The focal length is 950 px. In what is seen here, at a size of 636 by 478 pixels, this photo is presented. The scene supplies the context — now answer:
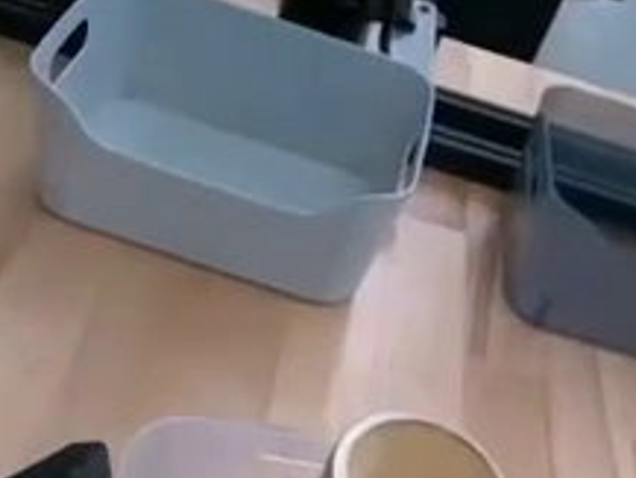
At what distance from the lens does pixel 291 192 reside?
57.2 centimetres

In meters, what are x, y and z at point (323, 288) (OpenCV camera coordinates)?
(0.003, 0.027, 0.503)

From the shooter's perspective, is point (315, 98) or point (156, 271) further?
point (315, 98)

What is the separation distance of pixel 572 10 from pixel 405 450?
10.946 feet

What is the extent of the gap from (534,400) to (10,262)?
27.8cm

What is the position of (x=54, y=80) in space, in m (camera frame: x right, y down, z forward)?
(-0.143, -0.085, 0.526)

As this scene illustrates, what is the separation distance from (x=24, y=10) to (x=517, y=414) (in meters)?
0.398

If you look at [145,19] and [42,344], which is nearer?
[42,344]

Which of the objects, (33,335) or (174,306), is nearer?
(33,335)

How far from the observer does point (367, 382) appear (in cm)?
47.3

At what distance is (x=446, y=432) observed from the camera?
304mm

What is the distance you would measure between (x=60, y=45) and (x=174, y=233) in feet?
0.404

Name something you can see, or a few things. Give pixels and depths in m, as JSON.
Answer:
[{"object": "pale grey bin", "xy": [221, 130], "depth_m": 0.601}]

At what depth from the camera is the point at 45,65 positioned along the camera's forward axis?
19.22 inches

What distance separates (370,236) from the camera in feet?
1.577

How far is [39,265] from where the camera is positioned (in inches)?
18.69

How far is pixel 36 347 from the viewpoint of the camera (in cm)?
43.4

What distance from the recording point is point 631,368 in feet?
1.772
